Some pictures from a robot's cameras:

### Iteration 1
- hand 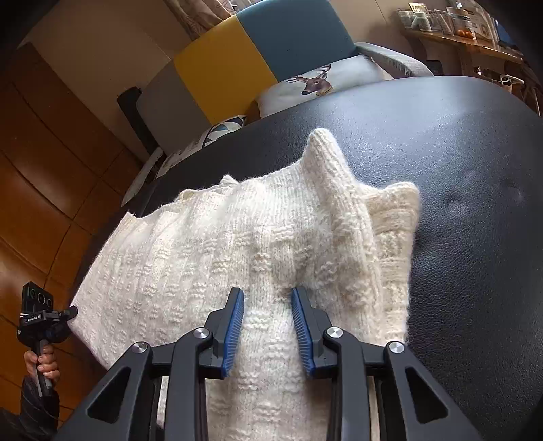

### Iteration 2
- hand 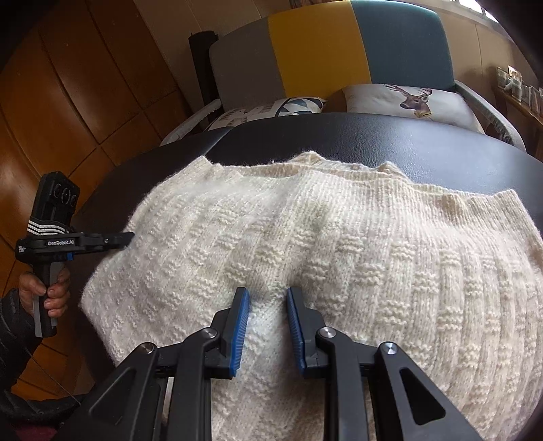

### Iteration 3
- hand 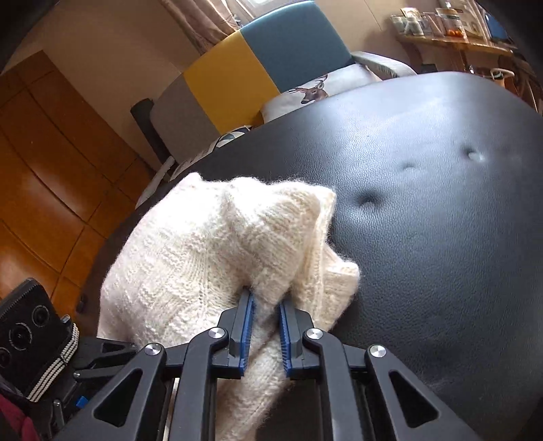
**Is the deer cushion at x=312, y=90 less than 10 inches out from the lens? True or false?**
False.

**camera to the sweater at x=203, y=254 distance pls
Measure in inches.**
Approximately 4.5 inches.

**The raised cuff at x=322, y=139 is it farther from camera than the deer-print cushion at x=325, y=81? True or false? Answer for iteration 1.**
False.

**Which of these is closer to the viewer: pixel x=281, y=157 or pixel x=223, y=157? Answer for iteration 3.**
Pixel x=281, y=157.

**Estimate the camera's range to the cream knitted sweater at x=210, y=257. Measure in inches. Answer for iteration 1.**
Approximately 5.7 inches.

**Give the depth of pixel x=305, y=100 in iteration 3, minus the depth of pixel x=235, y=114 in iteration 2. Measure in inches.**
-5.7 inches.

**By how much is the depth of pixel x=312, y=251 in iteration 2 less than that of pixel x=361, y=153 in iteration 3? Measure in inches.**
2.8 inches.

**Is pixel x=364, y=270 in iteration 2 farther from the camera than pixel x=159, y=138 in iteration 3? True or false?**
False.

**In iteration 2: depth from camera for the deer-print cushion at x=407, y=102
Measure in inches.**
Approximately 16.8 inches.

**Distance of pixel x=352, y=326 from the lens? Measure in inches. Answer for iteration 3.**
Approximately 4.3 inches.

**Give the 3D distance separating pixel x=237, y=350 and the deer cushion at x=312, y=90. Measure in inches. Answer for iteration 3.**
Approximately 31.8 inches.

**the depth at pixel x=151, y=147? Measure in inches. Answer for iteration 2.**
Approximately 45.2 inches.

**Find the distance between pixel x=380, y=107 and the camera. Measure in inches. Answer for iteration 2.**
Approximately 18.6 inches.

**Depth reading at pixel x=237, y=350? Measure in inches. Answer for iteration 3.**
Approximately 2.7 inches.

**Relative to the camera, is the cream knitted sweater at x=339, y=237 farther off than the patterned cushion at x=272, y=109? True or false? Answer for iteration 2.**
False.

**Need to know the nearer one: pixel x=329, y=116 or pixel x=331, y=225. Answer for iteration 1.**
Pixel x=331, y=225.

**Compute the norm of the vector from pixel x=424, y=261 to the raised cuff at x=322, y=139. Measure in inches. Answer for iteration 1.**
Approximately 4.5 inches.

